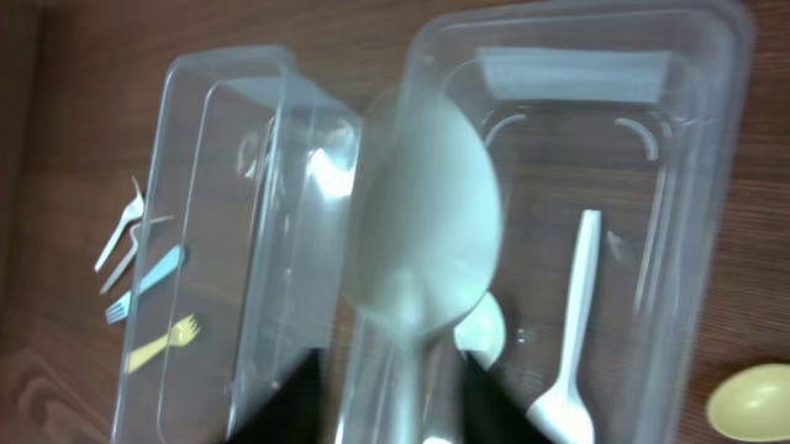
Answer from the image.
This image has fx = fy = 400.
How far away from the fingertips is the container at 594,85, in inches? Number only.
8.2
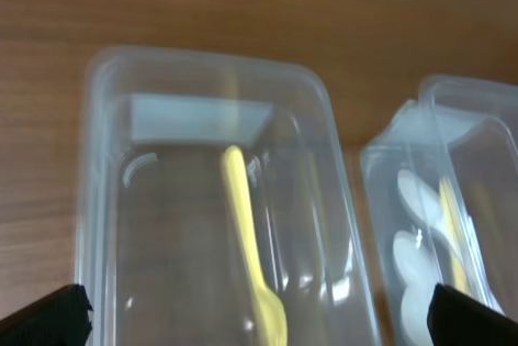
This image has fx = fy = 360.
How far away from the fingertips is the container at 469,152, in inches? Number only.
14.5
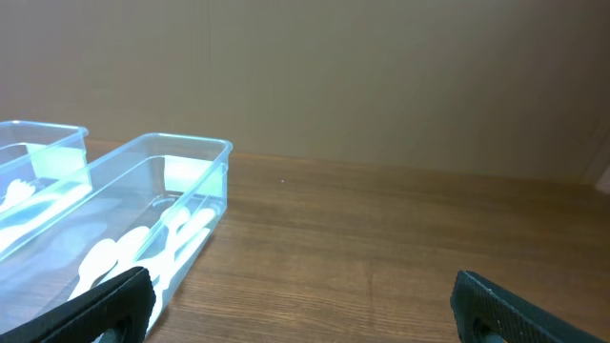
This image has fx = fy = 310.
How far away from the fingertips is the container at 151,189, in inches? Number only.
16.4
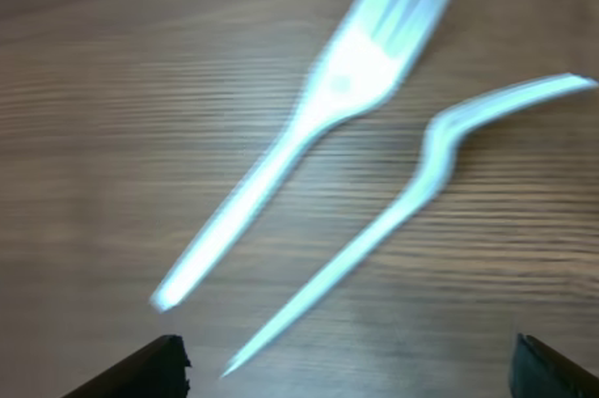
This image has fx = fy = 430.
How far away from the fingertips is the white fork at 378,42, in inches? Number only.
4.3
